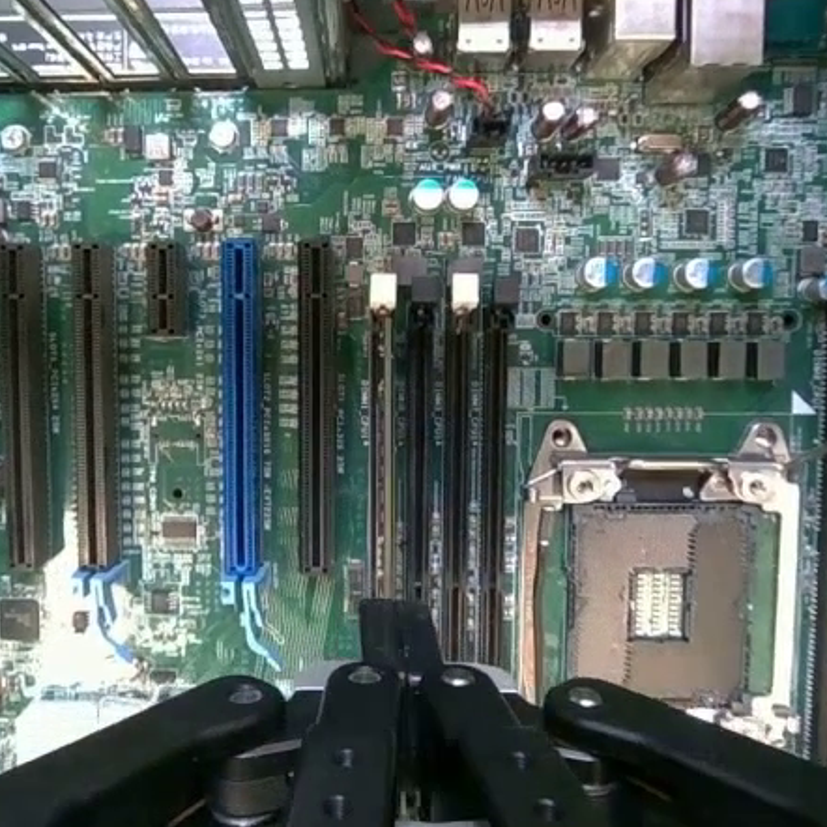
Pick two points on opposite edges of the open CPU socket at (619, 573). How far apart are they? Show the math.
Actual size ≈ 7.7 cm
Endpoints: (519, 573), (796, 575)
Apparent size = √((796 − 519)² + (575 − 573)²) = 277 px
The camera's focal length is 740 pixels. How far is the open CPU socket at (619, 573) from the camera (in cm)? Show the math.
Depth = focal length × actual size ÷ apparent size = 740 × 7.7 ÷ 277 = 20.6 cm
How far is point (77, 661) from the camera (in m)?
0.21
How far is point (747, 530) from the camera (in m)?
0.20
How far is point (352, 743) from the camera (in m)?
0.09
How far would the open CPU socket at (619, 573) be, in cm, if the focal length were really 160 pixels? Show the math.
Depth = focal length × actual size ÷ apparent size = 160 × 7.7 ÷ 277 = 4.4 cm
